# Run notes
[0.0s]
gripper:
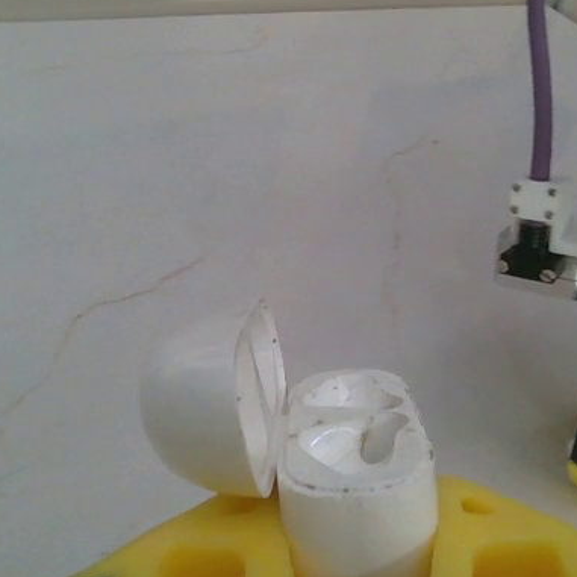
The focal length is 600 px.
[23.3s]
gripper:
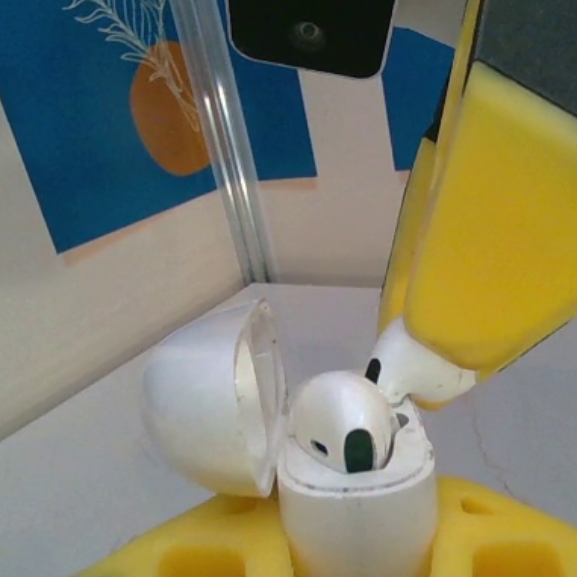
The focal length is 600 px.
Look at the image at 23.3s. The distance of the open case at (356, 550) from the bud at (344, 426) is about 1.4 cm.
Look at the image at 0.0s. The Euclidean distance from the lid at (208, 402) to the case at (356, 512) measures 2.1 cm.
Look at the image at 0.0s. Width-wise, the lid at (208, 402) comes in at 2.0 cm.
